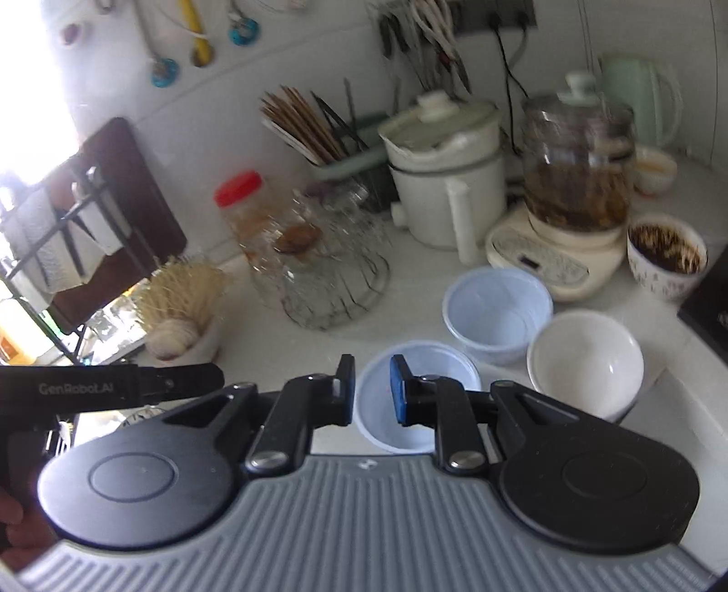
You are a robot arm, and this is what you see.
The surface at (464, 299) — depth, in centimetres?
Looks like 37.7cm.
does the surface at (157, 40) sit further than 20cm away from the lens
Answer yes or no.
yes
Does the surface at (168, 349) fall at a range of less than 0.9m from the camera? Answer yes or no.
yes
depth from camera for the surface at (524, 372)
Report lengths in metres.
Close to 0.318m.
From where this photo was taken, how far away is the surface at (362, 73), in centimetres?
Approximately 54.7cm.
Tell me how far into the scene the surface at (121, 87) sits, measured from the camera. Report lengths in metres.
The surface at (121, 87) sits about 0.404m away.
